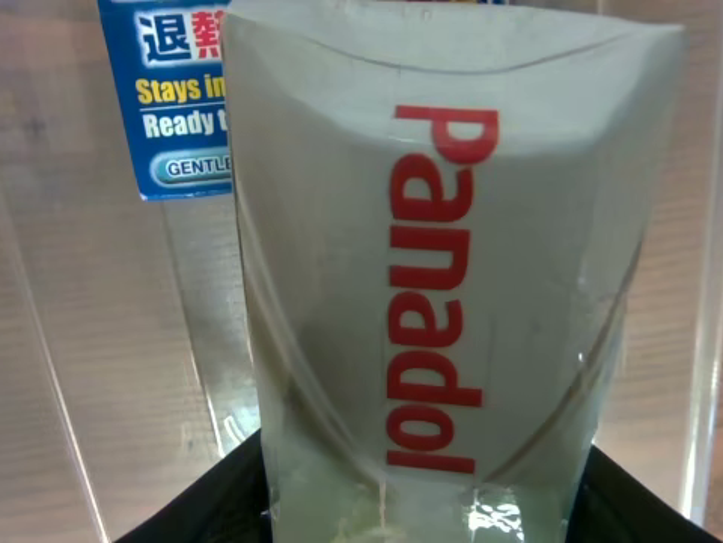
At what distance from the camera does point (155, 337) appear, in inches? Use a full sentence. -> Measured from the camera, point (155, 337) is 7.1 in away.
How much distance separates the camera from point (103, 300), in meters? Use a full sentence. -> The distance from the camera to point (103, 300) is 0.177 m.
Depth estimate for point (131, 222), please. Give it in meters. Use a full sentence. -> Point (131, 222) is at a depth of 0.170 m.
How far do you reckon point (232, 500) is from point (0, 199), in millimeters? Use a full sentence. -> The direct distance between point (232, 500) and point (0, 199) works out to 152 mm.
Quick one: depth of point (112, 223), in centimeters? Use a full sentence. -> The range from the camera to point (112, 223) is 17.0 cm.
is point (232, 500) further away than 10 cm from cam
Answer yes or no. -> no
